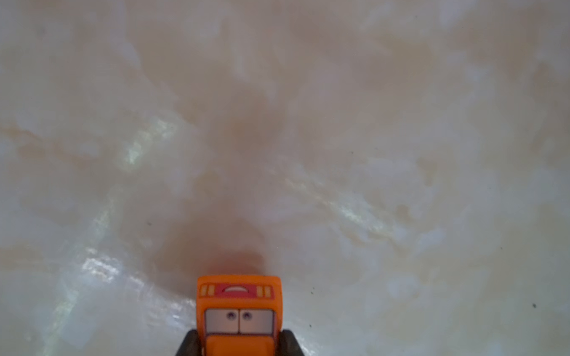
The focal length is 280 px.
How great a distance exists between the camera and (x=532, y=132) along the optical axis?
0.424 feet

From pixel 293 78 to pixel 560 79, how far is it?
104mm

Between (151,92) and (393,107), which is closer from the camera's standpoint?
(151,92)

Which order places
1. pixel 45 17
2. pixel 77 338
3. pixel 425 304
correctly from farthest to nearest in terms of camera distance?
pixel 425 304 → pixel 77 338 → pixel 45 17

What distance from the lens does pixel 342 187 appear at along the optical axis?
0.113m

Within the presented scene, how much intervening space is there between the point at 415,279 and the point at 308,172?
2.61 inches

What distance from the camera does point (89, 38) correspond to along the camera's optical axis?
0.080 metres

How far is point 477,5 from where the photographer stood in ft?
0.368

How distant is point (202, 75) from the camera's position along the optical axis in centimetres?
9.2

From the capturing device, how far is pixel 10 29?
7.4 cm

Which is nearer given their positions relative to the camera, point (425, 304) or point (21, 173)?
point (21, 173)

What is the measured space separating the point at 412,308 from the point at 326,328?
39mm

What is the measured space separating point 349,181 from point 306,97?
0.112ft

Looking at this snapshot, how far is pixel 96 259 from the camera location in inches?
3.68

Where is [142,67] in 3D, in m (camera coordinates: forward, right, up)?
(0.086, -0.046, 0.034)

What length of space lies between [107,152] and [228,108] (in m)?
0.044

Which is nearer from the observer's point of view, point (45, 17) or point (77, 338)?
point (45, 17)

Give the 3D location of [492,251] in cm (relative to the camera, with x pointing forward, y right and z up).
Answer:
(13.7, 8.7, -2.9)

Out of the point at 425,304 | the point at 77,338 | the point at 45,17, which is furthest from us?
the point at 425,304

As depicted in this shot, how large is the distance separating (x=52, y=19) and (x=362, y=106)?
105 millimetres

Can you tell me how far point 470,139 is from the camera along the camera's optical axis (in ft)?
0.403

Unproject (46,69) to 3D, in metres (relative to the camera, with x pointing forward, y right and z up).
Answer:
(0.078, -0.075, 0.032)

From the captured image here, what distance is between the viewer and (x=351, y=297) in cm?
12.4
